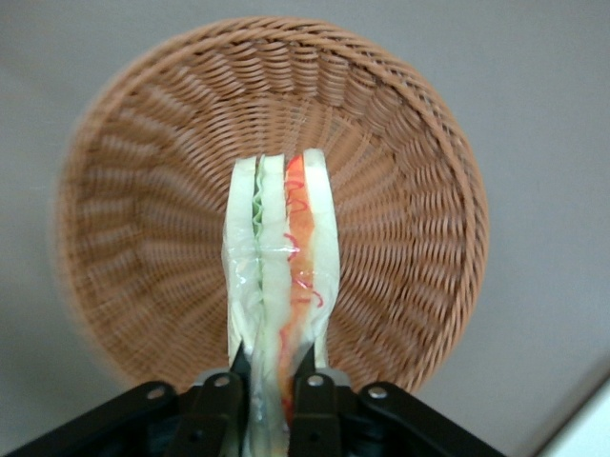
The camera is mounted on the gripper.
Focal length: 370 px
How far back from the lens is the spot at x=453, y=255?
10.2 inches or so.
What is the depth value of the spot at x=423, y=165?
I'd estimate 10.2 inches.
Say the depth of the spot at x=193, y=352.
About 11.7 inches from the camera.
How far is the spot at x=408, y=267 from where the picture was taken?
Looks like 11.6 inches.
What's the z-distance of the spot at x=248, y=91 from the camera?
Around 10.7 inches.
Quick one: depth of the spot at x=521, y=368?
Estimated at 12.9 inches.
